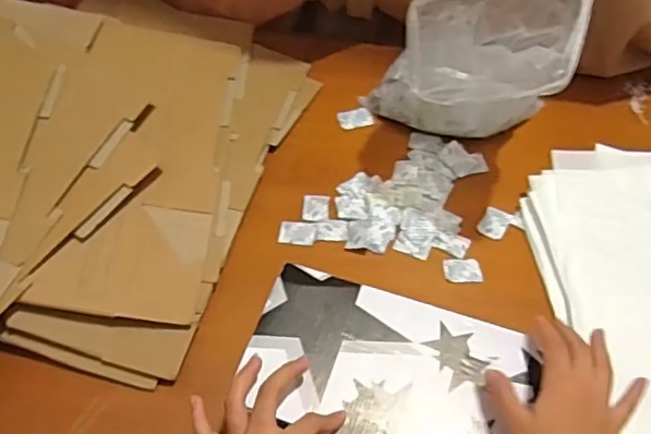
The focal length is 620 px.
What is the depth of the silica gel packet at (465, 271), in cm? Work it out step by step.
Opposite edges: (443, 270), (482, 270)
Physical span ≈ 4.3 cm
Span in pixels = 482 - 443 = 39 px
Distance = focal length * physical span / span in pixels = 620 * 4.3 / 39 = 68.4 cm
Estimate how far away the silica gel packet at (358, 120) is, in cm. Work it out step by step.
Opposite edges: (338, 123), (373, 115)
Physical span ≈ 4.6 cm
Span in pixels = sqrt((373 - 338)^2 + (123 - 115)^2) = 36 px
Distance = focal length * physical span / span in pixels = 620 * 4.6 / 36 = 79.2 cm
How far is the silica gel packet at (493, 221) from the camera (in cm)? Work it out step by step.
Opposite edges: (502, 210), (487, 238)
Physical span ≈ 3.7 cm
Span in pixels = sqrt((502 - 487)^2 + (238 - 210)^2) = 32 px
Distance = focal length * physical span / span in pixels = 620 * 3.7 / 32 = 71.7 cm
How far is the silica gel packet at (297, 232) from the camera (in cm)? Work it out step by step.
Opposite edges: (279, 231), (316, 234)
Physical span ≈ 4.3 cm
Span in pixels = sqrt((316 - 279)^2 + (234 - 231)^2) = 37 px
Distance = focal length * physical span / span in pixels = 620 * 4.3 / 37 = 72.1 cm
